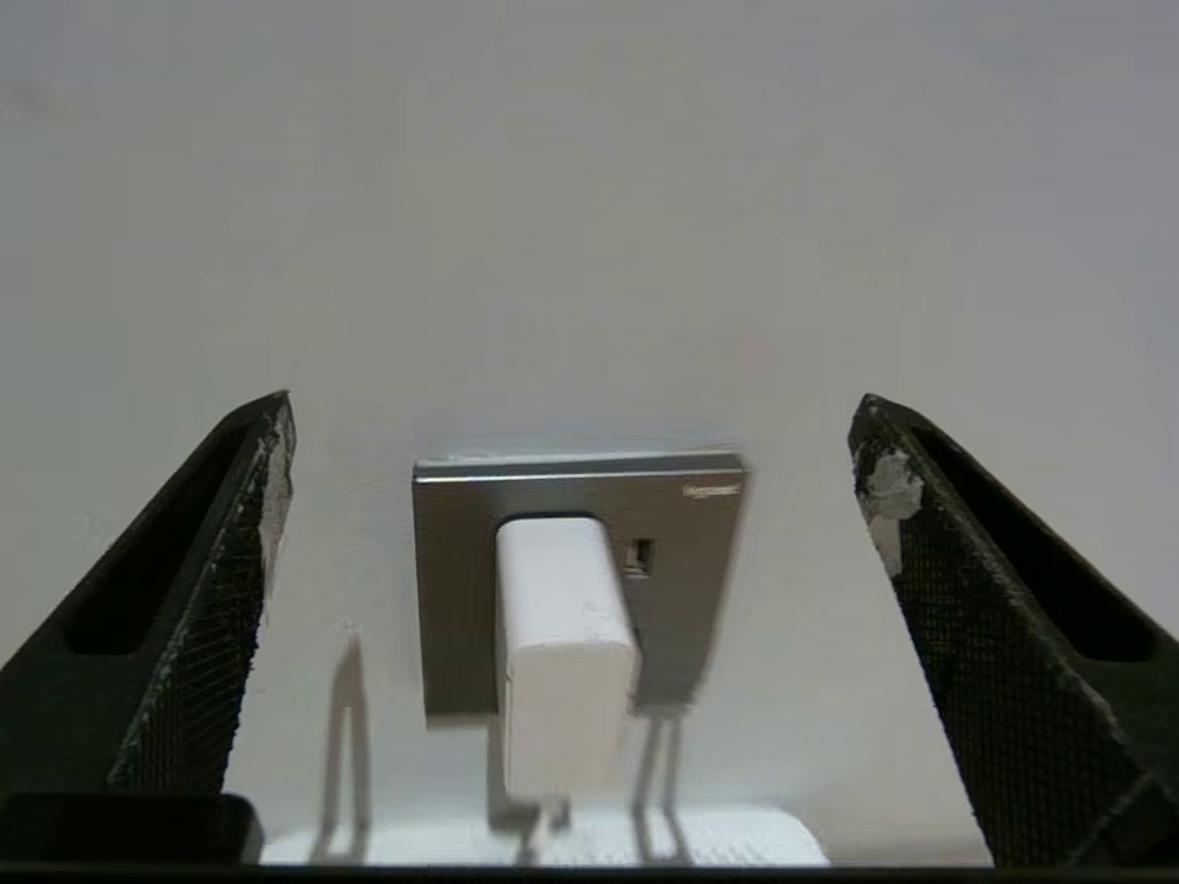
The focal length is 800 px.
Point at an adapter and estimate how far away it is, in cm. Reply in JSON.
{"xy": [565, 651], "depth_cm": 18.0}
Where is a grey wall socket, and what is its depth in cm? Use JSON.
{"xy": [457, 589], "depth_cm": 21.9}
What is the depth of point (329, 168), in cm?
16.9
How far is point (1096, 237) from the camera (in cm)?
18.6
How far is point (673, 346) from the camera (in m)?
0.193
